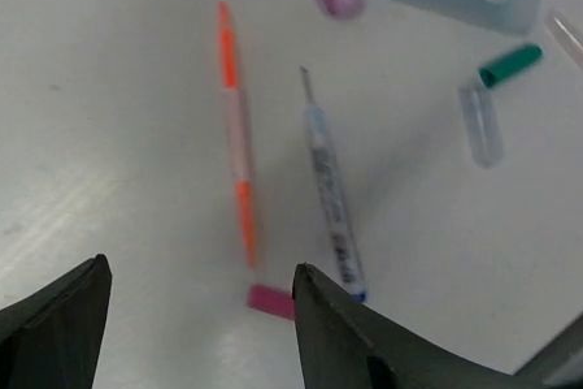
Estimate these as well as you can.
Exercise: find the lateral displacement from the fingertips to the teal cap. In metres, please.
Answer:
0.159 right
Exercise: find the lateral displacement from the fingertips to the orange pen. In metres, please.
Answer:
0.012 right
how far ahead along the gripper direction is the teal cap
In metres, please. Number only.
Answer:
0.153
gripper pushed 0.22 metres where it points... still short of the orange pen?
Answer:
no
